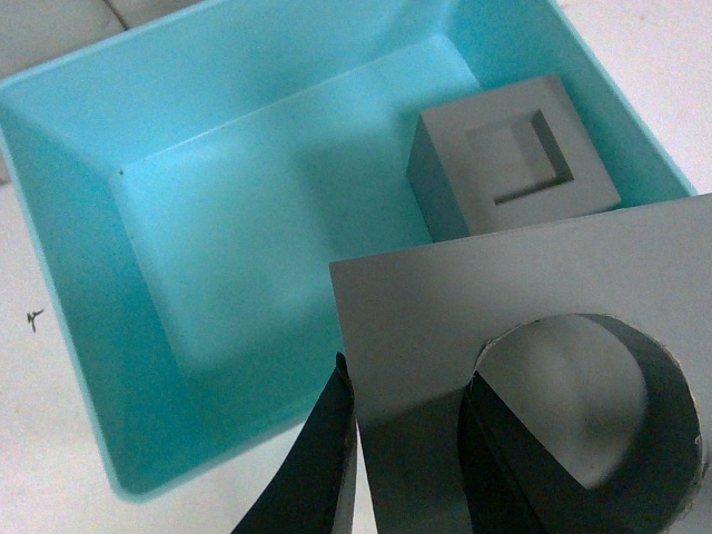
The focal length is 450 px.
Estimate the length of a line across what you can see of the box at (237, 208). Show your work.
Physical size ≈ 31.1 cm
Edge pixels: (54, 300), (579, 38)
Size in pixels = √((579 − 54)² + (300 − 38)²) = 587 px
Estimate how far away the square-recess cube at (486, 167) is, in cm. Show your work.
Physical size ≈ 11.4 cm
Edge pixels: (413, 189), (588, 138)
Size in pixels = √((588 − 413)² + (189 − 138)²) = 182 px
Depth = focal length × physical size / size in pixels = 450 × 11.4 / 182 = 28.2 cm
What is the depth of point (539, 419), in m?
0.102
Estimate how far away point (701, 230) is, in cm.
9.3
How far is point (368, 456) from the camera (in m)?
0.089
